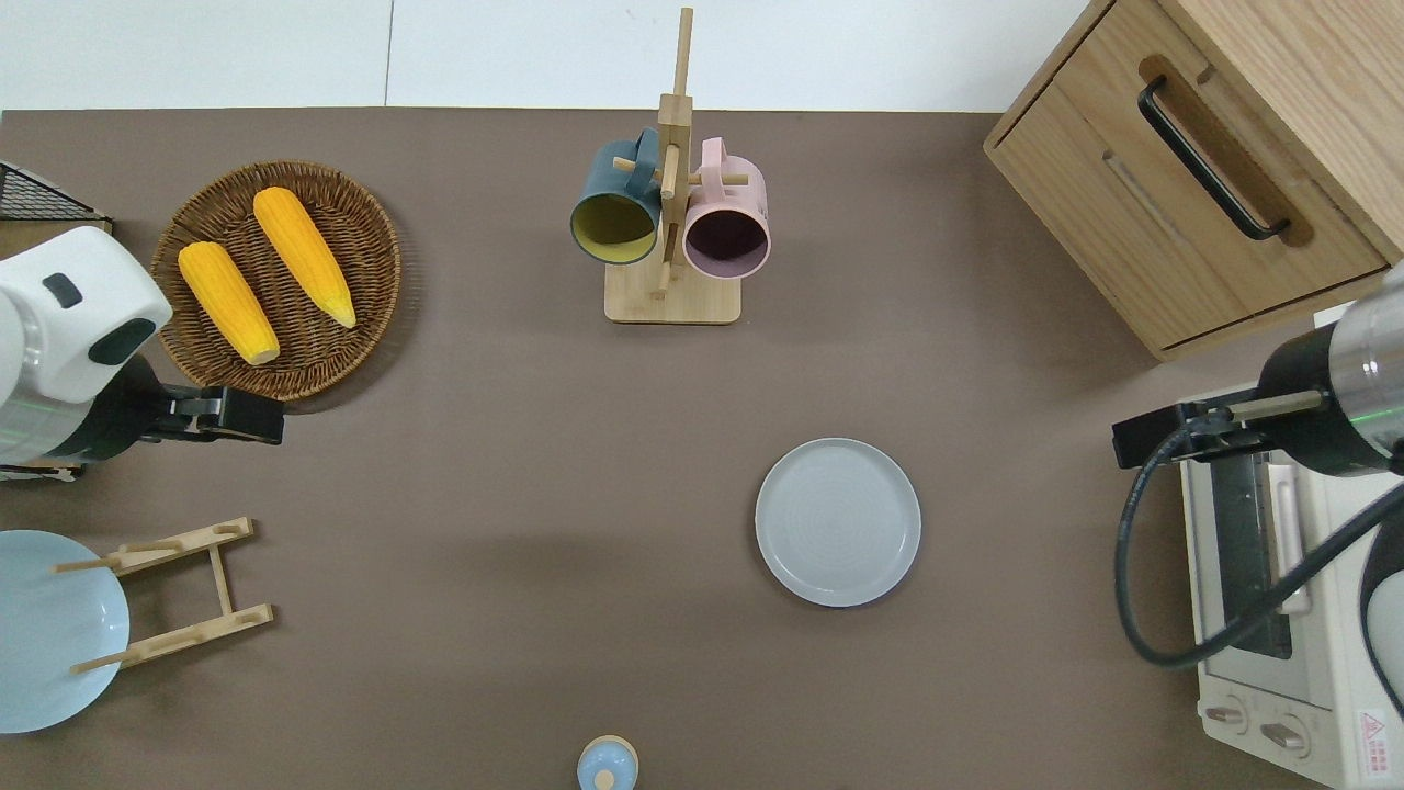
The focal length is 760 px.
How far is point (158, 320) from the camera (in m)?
0.40
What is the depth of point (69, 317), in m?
0.37
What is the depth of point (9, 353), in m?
0.35
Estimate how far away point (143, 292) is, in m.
0.39
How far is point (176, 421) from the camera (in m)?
0.47
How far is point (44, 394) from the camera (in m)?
0.36
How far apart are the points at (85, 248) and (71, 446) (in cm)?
10.8
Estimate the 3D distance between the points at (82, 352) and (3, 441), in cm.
5.3
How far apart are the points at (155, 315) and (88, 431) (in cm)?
8.0
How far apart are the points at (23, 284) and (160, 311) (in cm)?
5.8
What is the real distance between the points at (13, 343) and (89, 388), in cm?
4.3
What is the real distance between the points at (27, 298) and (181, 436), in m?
0.14
